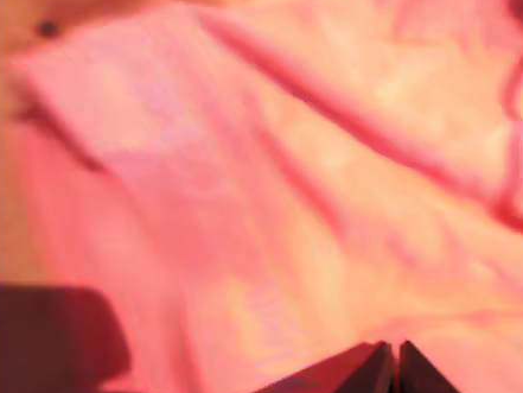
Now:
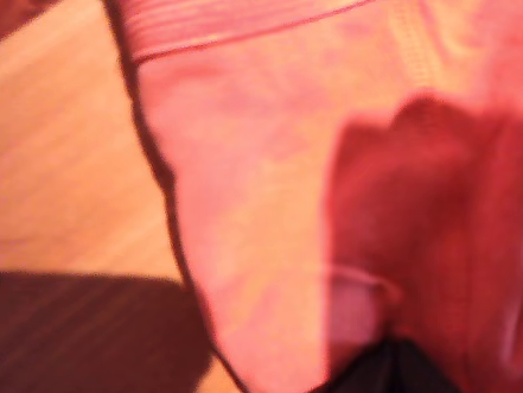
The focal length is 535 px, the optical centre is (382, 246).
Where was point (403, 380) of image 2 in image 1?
on the gripper
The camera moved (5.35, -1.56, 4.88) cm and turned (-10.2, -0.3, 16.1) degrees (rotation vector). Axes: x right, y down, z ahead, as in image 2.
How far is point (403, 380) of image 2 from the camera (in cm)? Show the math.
In image 1: it moves with the camera, so can't triangulate
Depth by eye ~ 11.0 cm
